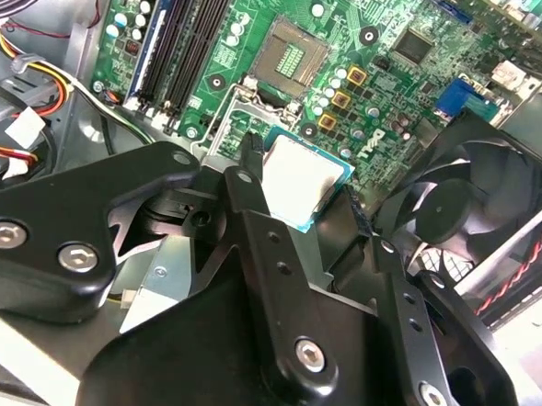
120 mm — is pixel [242, 35] closer than that to the camera? Return JSON.

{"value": false}

Pixel [11, 76] is less than 400 mm from camera, true? Return JSON.

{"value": true}

Which has the larger distance to the camera, pixel [63, 273] or pixel [253, 50]? Return JSON.

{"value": "pixel [253, 50]"}

